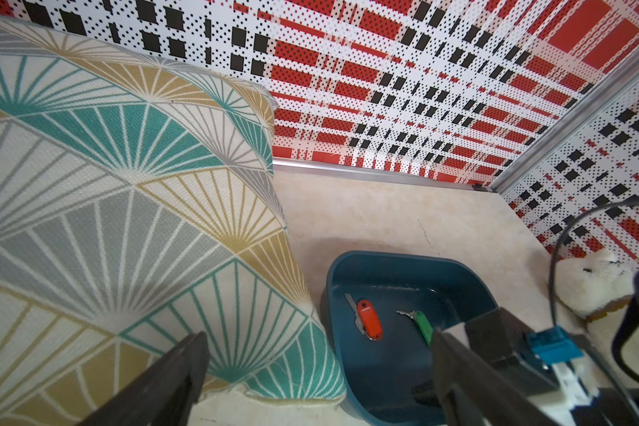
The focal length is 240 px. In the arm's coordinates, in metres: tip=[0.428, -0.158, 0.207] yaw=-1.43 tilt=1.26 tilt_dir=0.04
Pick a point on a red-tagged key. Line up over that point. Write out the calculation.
Red-tagged key: pixel (366, 311)
Where the gripper would land: (269, 395)
Offset right in the image ≈ 0.131 m
Offset up in the image ≈ 0.104 m
Image right, in the arm's axes = (cos(yaw), sin(yaw)) = (cos(-1.43), sin(-1.43)) = (0.140, -0.990)
Image up, in the arm's axes = (-sin(yaw), cos(yaw)) = (0.990, 0.140)
Move = offset right × image right + offset up × image up = 0.131 × (0.140, -0.990) + 0.104 × (0.990, 0.140) = (0.121, -0.115) m
New position = tip + move = (0.428, -0.158) + (0.121, -0.115) = (0.549, -0.273) m
Distance to move = √(0.121² + (-0.115)²) = 0.167 m
Lined up before the move (within 0.02 m)? 0.167 ≥ 0.02, so no
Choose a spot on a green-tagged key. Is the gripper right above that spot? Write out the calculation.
Green-tagged key: pixel (416, 315)
Where the gripper would land: (269, 395)
Offset right in the image ≈ 0.211 m
Offset up in the image ≈ 0.109 m
Image right, in the arm's axes = (cos(yaw), sin(yaw)) = (cos(-1.43), sin(-1.43)) = (0.140, -0.990)
Image up, in the arm's axes = (-sin(yaw), cos(yaw)) = (0.990, 0.140)
Move = offset right × image right + offset up × image up = 0.211 × (0.140, -0.990) + 0.109 × (0.990, 0.140) = (0.137, -0.194) m
New position = tip + move = (0.428, -0.158) + (0.137, -0.194) = (0.565, -0.352) m
Distance to move = √(0.137² + (-0.194)²) = 0.237 m
Lined up (within 0.02 m)? 0.237 ≥ 0.02, so no
